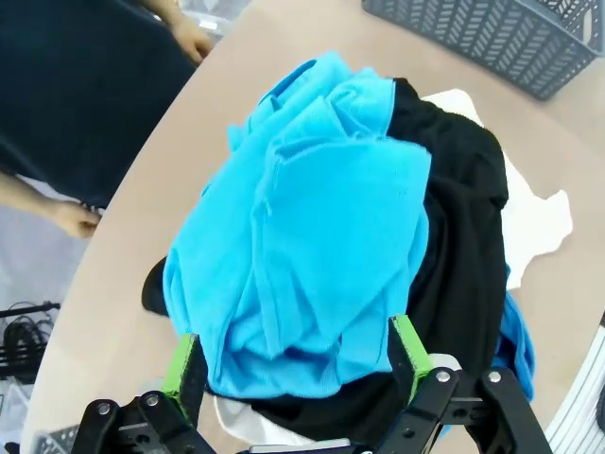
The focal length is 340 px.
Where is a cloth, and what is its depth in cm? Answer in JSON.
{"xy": [288, 286], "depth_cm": 17.8}
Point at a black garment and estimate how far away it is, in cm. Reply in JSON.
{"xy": [93, 71], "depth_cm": 37.3}
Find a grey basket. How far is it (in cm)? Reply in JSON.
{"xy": [536, 43], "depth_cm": 25.6}
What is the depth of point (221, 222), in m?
0.210
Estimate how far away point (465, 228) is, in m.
0.210
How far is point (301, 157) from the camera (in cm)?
17.2
